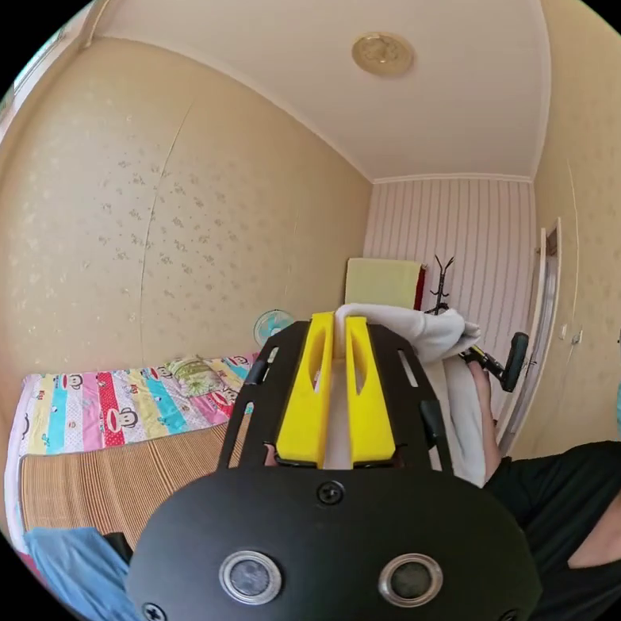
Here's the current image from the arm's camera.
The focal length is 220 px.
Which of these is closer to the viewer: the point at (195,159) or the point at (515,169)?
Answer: The point at (195,159) is the nearer one.
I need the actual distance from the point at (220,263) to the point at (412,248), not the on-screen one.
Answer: Straight line: 2.44 m.
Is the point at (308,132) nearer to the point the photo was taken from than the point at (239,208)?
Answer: No.
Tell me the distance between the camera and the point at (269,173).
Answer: The depth is 1.90 m.
